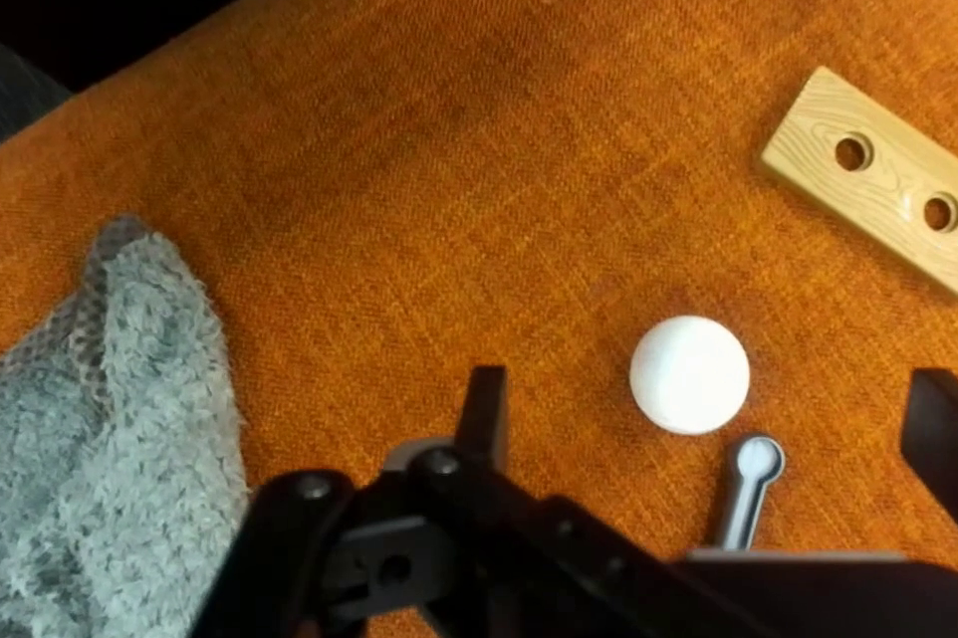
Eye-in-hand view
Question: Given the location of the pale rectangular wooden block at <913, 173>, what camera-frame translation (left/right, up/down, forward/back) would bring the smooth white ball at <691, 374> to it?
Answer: Right 8.0 centimeters; up 6.7 centimeters; forward 2.3 centimeters.

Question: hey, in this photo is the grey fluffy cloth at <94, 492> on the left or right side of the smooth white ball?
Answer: Left.

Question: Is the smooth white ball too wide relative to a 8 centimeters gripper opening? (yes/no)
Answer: No.

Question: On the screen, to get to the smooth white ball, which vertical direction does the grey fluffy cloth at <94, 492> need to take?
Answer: Up.

